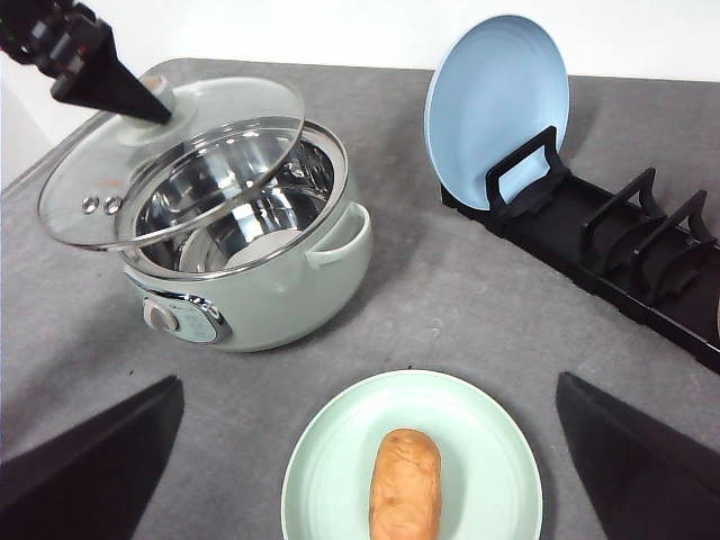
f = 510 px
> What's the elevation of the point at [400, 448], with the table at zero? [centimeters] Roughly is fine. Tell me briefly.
The point at [400, 448] is 5 centimetres above the table.
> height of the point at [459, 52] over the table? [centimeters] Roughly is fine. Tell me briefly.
The point at [459, 52] is 17 centimetres above the table.
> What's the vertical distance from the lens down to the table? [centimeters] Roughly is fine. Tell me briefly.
The camera is 43 centimetres above the table.
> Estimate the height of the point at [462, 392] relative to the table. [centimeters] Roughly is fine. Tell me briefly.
Relative to the table, the height of the point at [462, 392] is 2 centimetres.
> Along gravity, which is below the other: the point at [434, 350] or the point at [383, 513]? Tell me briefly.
Of the point at [434, 350] and the point at [383, 513], the point at [434, 350] is lower.
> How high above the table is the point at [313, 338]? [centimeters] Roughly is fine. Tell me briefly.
Relative to the table, the height of the point at [313, 338] is 0 centimetres.
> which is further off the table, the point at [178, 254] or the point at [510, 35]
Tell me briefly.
Of the point at [178, 254] and the point at [510, 35], the point at [510, 35] is higher.
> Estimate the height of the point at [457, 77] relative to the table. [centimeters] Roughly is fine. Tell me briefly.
The point at [457, 77] is 15 centimetres above the table.
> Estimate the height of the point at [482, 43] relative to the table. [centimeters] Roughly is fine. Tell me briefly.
The point at [482, 43] is 17 centimetres above the table.
